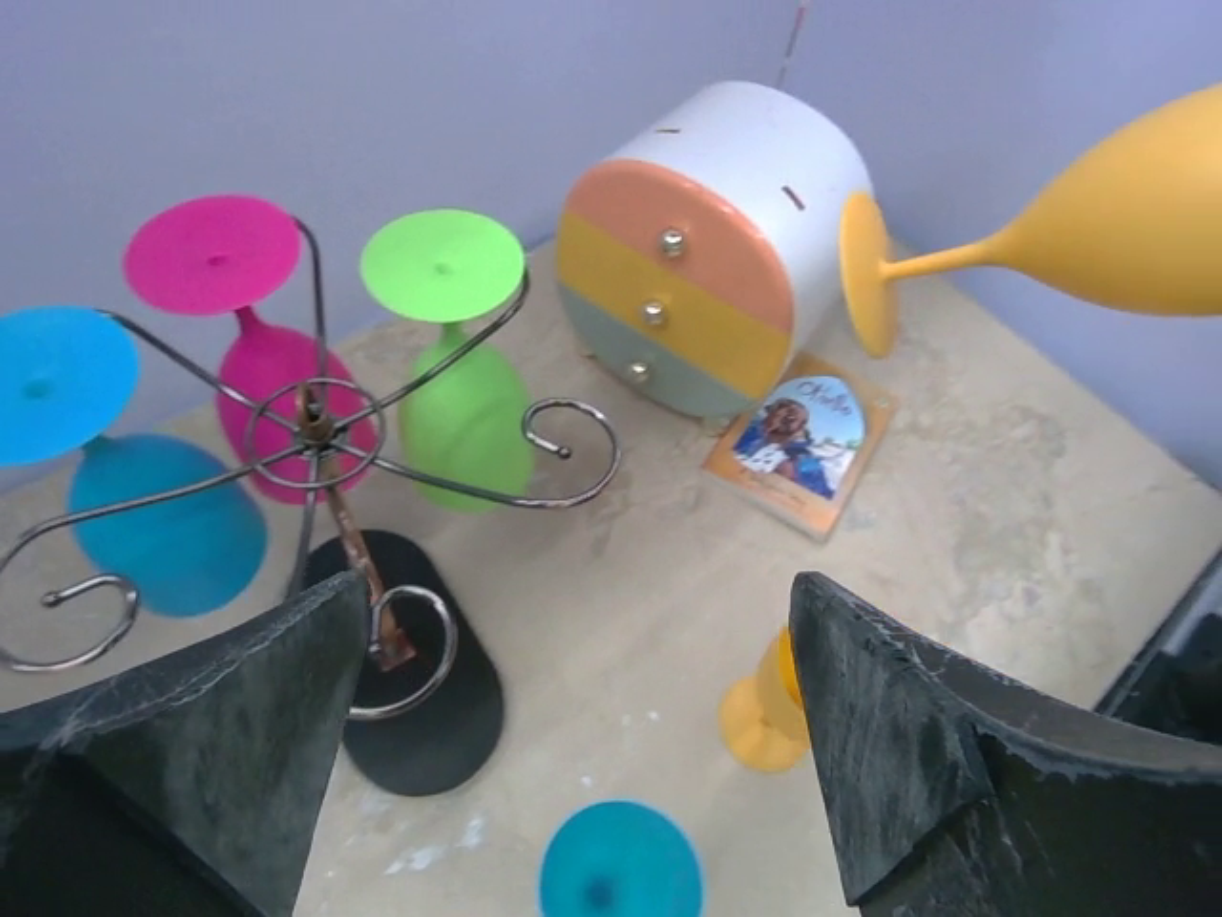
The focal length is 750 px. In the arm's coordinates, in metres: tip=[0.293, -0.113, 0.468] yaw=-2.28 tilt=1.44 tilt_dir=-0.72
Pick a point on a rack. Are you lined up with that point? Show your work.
Rack: pixel (316, 411)
Spot straight below the gripper: (532, 865)
Gap right in the image ≈ -0.104 m
Gap up in the image ≈ 0.128 m
Image right, in the arm's axes = (cos(yaw), sin(yaw)) = (cos(-2.28), sin(-2.28)) = (-0.651, -0.759)
Image up, in the arm's axes = (-sin(yaw), cos(yaw)) = (0.759, -0.651)
Move = gap right * image right + gap up * image up = -0.104 * (-0.651, -0.759) + 0.128 * (0.759, -0.651) = (0.165, -0.004) m
Goal = tip + move = (0.293, -0.113) + (0.165, -0.004) = (0.458, -0.117) m
Distance to move = sqrt(0.165^2 + (-0.004)^2) = 0.165 m
Lined up (within 0.02 m)? 0.165 >= 0.02, so no
